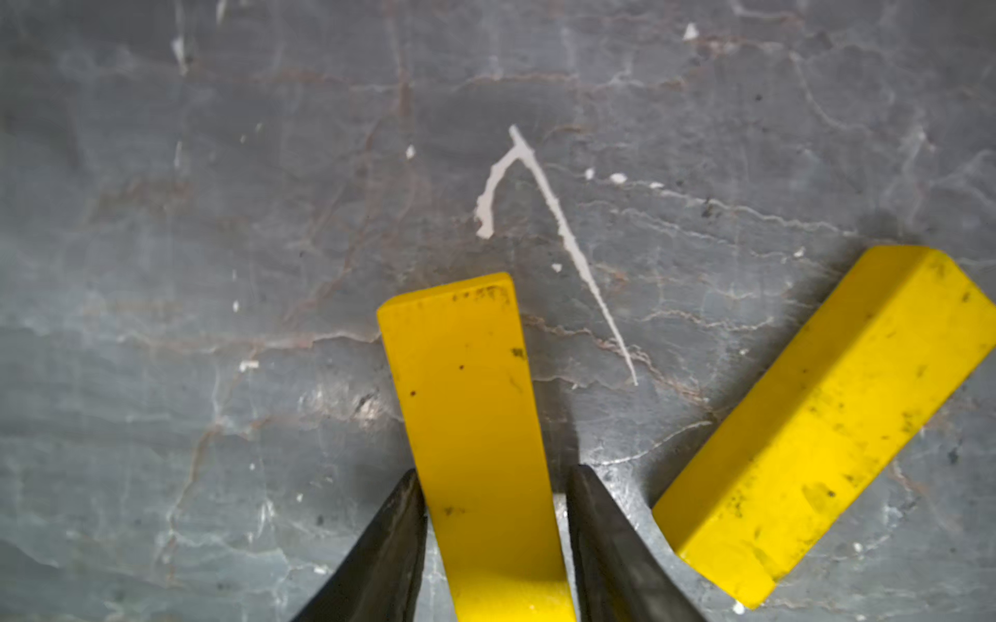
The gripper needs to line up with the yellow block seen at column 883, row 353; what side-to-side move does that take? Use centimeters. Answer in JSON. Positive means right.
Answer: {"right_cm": 9.0}
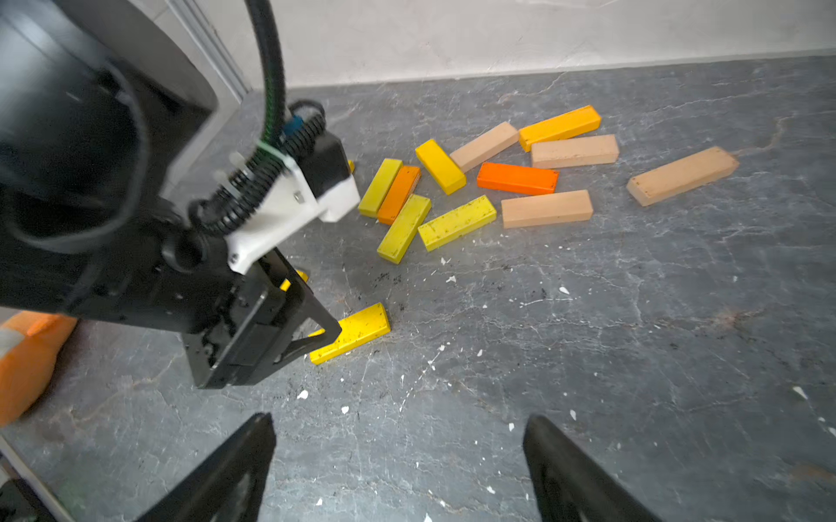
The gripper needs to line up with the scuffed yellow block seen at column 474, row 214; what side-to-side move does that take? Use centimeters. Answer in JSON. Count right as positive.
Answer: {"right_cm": 8.2}
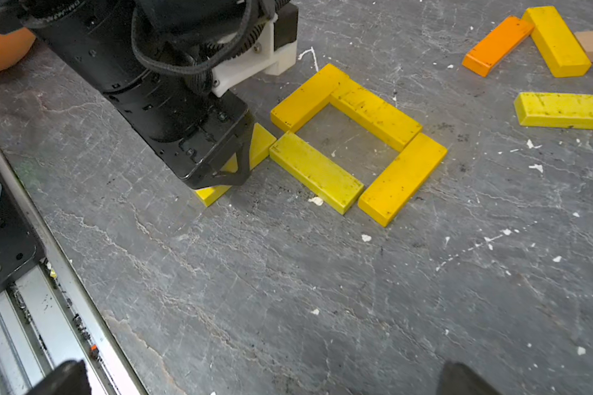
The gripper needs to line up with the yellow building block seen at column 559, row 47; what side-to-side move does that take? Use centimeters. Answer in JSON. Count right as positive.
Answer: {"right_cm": 30.1}
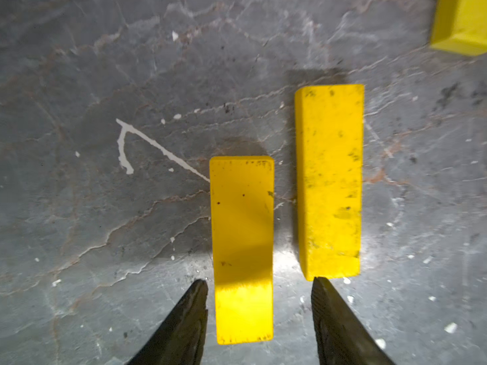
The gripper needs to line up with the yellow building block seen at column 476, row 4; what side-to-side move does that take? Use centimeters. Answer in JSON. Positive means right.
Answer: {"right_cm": 10.0}
